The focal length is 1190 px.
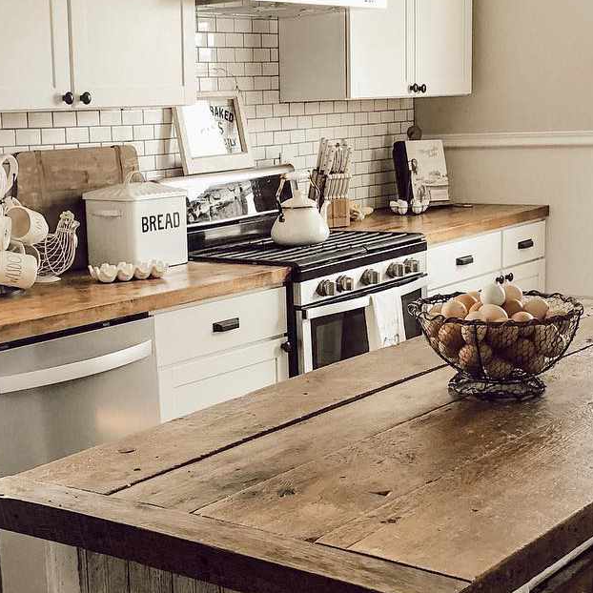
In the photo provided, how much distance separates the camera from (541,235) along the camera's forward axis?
5.92 meters

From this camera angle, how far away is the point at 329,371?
2.75 meters

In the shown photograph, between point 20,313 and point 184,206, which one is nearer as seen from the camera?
point 20,313

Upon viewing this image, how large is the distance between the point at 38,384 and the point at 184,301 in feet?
2.22

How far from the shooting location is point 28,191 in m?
4.06

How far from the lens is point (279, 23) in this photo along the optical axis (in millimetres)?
5301

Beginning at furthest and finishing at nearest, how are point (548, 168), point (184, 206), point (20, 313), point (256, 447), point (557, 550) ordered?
point (548, 168) → point (184, 206) → point (20, 313) → point (256, 447) → point (557, 550)

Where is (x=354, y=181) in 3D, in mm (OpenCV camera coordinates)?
(277, -554, 5831)

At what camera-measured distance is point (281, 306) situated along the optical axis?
13.8ft

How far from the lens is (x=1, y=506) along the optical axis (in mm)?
1852

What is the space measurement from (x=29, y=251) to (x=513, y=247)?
2562 millimetres

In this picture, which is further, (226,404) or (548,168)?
(548,168)

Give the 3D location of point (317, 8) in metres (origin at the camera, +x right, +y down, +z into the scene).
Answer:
(0.08, -1.16, 4.88)

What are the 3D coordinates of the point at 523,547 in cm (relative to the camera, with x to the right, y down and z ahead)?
(30, 33, 159)

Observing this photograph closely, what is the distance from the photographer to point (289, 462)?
201 cm

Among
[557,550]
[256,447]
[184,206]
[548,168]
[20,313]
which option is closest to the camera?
[557,550]

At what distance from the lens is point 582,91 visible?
5758mm

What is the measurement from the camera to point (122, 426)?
3550 mm

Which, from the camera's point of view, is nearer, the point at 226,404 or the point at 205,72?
the point at 226,404

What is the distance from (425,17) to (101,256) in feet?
7.39

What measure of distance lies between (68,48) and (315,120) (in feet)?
6.30

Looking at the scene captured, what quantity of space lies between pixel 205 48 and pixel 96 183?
0.92m

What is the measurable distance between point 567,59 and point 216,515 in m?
4.50
